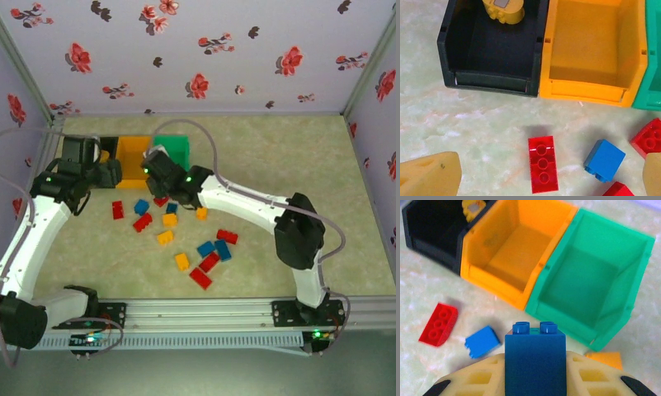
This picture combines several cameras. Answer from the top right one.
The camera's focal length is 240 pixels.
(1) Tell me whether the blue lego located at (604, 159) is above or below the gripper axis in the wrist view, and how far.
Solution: About 153 mm down.
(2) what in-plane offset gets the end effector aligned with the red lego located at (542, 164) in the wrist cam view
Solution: The offset is 12 mm left and 163 mm down.
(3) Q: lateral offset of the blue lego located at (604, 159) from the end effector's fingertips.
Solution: It's 63 mm right.
